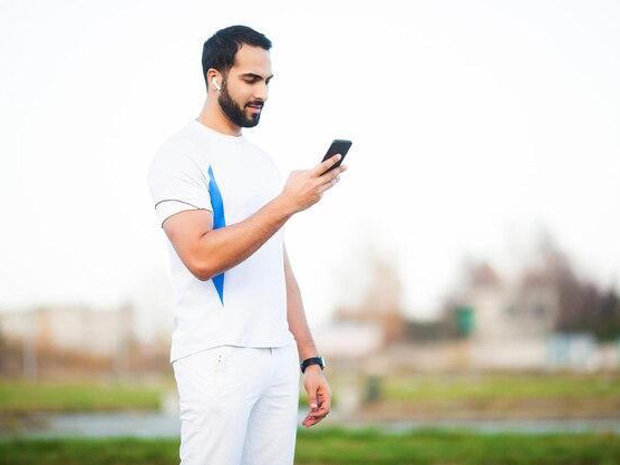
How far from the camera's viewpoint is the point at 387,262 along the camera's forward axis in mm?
63832

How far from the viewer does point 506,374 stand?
44.5 metres

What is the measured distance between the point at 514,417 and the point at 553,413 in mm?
1498

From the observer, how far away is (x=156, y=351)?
182 ft

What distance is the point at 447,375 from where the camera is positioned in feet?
153

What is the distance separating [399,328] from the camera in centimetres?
6435

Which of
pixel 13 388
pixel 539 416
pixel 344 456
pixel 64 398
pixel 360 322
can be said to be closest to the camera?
pixel 344 456

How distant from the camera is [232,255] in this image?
2441 mm

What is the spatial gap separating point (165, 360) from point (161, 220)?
5241cm

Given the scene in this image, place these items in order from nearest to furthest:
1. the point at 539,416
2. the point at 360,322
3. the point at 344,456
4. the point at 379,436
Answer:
1. the point at 344,456
2. the point at 379,436
3. the point at 539,416
4. the point at 360,322

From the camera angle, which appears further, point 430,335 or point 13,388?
point 430,335

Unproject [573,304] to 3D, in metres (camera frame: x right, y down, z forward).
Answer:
(17.27, 4.75, 61.05)

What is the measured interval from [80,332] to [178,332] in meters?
49.5

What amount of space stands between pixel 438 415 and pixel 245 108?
20.1 metres

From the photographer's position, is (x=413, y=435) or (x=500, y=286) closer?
(x=413, y=435)

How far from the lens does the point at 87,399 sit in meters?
31.1

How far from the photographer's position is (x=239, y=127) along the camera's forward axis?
2.75 meters

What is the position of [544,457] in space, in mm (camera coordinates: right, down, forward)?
(2329, 2235, 9254)

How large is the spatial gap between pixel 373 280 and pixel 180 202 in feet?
203

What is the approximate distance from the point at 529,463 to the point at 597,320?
51089mm

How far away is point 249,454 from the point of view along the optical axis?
2.75 metres

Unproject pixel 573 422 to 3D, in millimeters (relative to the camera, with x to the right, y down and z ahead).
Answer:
(5119, 3680, 18095)

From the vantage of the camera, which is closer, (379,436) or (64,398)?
(379,436)
